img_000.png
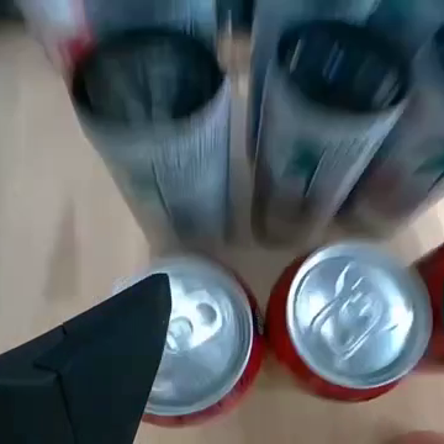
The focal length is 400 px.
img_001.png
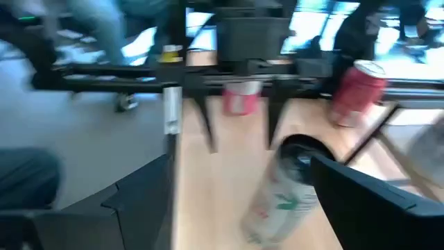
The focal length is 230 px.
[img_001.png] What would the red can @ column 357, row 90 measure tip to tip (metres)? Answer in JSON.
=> {"result_m": 0.125}
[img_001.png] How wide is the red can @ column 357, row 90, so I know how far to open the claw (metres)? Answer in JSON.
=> {"result_m": 0.069}
